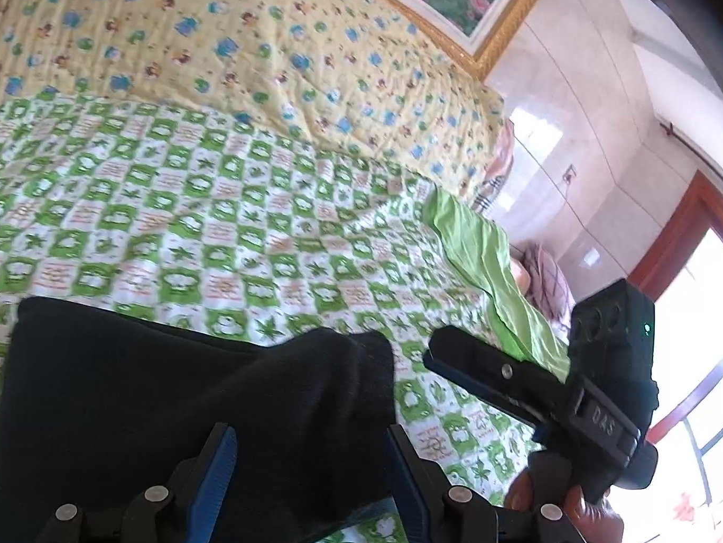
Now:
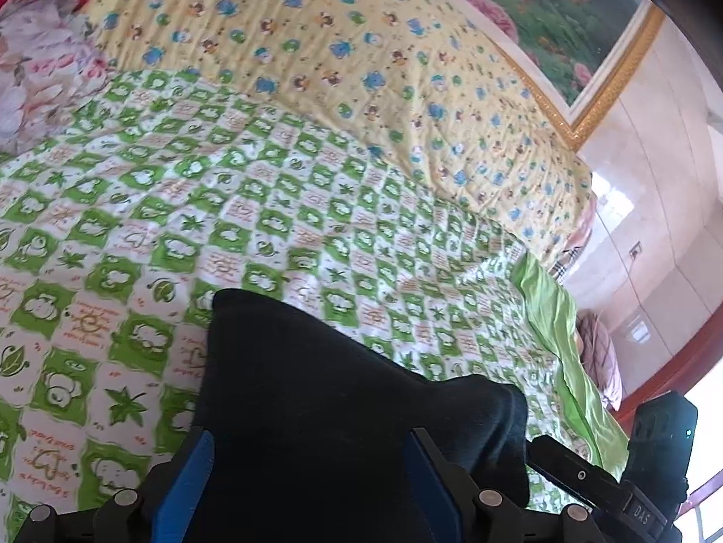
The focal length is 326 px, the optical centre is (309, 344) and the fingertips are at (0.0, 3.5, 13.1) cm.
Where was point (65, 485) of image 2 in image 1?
out of view
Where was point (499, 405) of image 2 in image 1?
[324, 363]
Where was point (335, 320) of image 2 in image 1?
[171, 301]
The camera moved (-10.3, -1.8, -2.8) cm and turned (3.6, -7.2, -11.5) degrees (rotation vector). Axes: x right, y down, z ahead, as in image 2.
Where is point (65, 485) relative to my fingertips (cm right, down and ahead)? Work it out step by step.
In image 1: out of view, so can't triangulate
Estimated depth ≈ 12.4 cm
Right of the camera ≈ -12.9 cm
Down from the camera ≈ 7.4 cm
From the fingertips = (right, down, depth) - fingertips = (-12.9, 7.4, 12.4) - (0.0, 3.5, 13.1) = (-12.9, 3.9, -0.7) cm
Between the fingers? no
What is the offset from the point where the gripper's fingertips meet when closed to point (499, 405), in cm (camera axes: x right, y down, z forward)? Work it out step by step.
In image 1: (324, 363)
Lens distortion: too large to triangulate
Estimated depth ≈ 19.6 cm
Right of the camera ≈ 13.2 cm
Down from the camera ≈ 4.3 cm
From the fingertips = (right, down, depth) - fingertips = (13.2, 4.3, 19.6) - (0.0, 3.5, 13.1) = (13.2, 0.8, 6.5) cm
Between the fingers? no
